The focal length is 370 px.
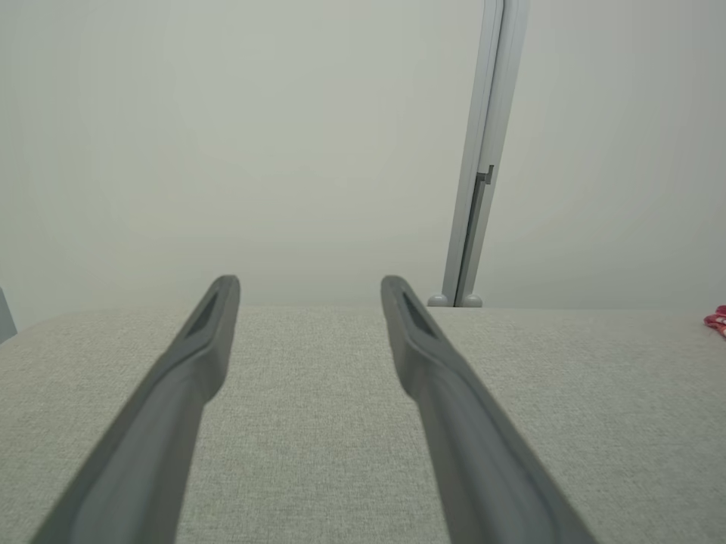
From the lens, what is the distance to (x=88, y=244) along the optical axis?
710mm

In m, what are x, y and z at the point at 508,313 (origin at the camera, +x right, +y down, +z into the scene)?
(0.180, 0.051, 0.487)

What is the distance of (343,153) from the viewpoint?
2.202ft

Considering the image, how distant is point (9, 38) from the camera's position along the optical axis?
542 mm

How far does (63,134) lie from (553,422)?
2.797 feet

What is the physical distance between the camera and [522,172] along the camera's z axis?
2.334 ft

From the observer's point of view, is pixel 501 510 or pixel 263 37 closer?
pixel 501 510

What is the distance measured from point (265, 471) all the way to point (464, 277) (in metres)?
0.633

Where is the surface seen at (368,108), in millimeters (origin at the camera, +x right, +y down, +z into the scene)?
(10, -286, 642)

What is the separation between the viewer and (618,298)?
32.97 inches

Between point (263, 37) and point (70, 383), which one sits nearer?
point (70, 383)

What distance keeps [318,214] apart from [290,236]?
7.2cm

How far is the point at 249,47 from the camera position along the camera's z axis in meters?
0.587

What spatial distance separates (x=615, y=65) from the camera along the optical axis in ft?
2.113

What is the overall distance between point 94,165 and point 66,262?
9.24 inches

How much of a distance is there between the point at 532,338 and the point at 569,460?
0.167m

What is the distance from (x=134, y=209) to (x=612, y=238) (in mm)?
948

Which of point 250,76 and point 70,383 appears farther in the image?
point 250,76

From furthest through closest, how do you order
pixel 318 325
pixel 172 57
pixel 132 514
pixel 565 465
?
pixel 172 57, pixel 318 325, pixel 565 465, pixel 132 514

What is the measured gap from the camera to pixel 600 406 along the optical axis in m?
0.324

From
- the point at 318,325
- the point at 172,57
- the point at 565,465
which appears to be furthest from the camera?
the point at 172,57

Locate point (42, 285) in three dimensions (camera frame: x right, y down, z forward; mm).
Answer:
(-712, 31, 745)

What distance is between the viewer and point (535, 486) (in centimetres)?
5.9
